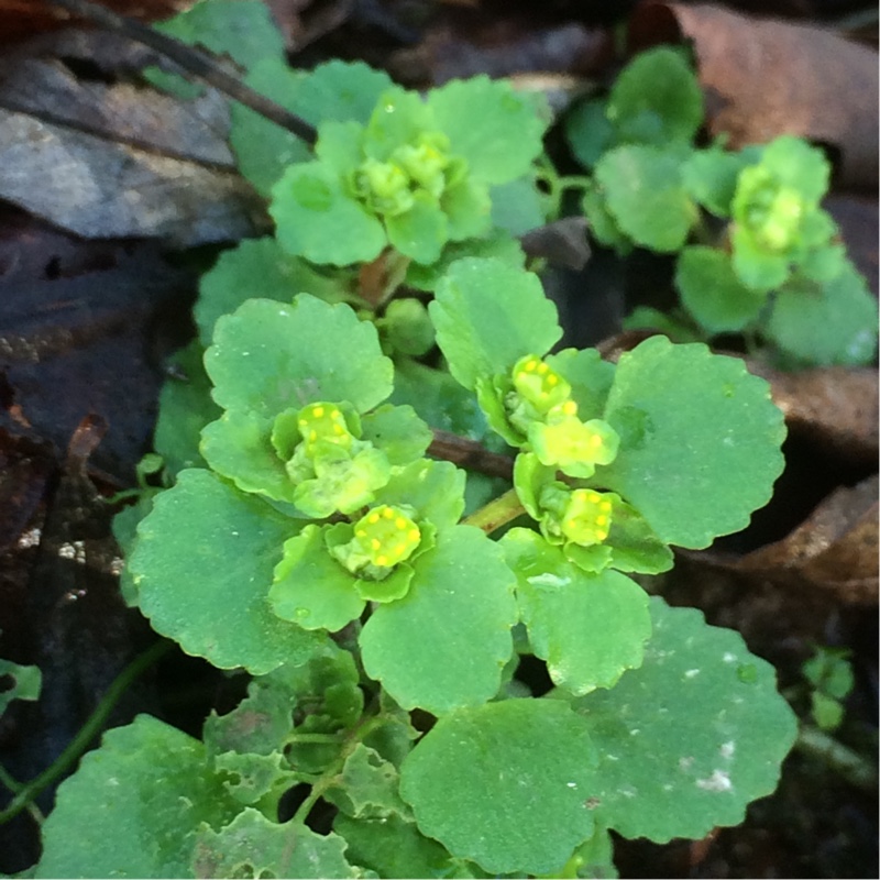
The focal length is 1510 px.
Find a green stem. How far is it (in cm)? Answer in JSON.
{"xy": [336, 767], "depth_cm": 12.4}
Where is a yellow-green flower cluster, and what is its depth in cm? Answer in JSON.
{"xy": [557, 420], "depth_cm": 11.8}
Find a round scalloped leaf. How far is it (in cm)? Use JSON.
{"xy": [688, 733], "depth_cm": 13.1}
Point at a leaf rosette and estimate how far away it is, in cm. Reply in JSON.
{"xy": [406, 174], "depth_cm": 13.9}
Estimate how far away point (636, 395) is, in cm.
12.4
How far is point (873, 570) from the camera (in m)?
0.155
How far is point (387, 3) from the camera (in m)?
0.179
